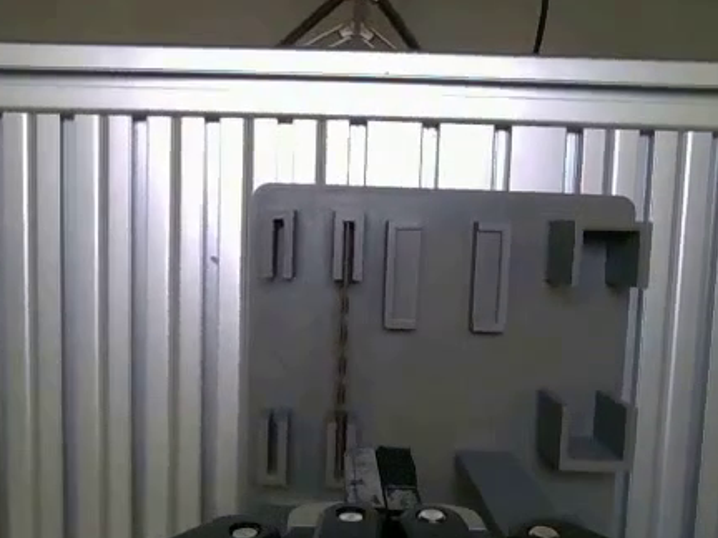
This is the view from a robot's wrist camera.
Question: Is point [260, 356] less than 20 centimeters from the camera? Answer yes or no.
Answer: No.

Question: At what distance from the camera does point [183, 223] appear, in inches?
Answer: 14.0 inches.

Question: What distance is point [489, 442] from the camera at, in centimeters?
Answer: 36.4 centimeters.

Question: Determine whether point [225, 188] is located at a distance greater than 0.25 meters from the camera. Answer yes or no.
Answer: Yes.

